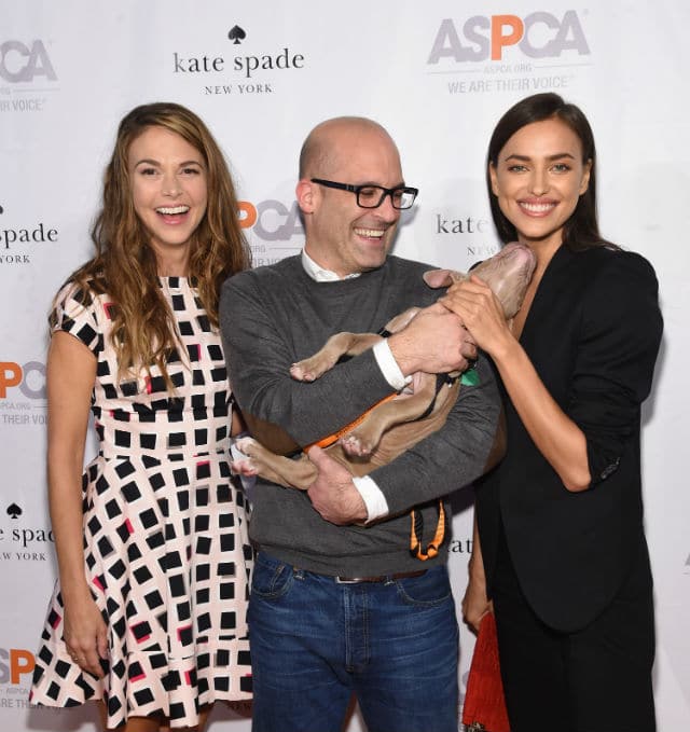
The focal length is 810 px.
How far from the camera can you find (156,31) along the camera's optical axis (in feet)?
10.8

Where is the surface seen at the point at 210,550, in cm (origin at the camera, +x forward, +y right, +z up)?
(257, -43, -59)

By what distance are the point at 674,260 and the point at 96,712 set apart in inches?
123

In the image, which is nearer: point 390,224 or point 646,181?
point 390,224

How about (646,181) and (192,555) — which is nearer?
(192,555)

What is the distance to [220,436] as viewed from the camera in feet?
8.57

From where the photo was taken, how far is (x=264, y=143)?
3.30 meters

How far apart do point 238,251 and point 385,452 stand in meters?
0.90

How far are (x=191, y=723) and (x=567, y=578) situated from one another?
1.23m

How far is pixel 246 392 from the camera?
2.20 metres

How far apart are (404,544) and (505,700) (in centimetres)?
69

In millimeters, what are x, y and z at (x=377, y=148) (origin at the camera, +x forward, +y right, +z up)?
(2320, 94, 624)

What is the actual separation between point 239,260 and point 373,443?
0.90 meters

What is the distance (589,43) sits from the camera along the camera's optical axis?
10.1ft

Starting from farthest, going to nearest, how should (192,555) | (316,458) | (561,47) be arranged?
(561,47)
(192,555)
(316,458)

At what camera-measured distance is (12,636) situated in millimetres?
3662

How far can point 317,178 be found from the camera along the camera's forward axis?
2369mm

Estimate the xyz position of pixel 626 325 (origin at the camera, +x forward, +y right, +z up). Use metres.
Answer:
(2.13, 0.74, 0.11)

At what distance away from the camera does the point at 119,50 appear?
3312 millimetres

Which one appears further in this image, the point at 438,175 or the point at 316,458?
the point at 438,175

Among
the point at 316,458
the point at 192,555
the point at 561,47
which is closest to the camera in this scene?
the point at 316,458

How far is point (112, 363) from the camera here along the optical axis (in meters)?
2.46

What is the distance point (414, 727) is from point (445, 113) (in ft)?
7.27
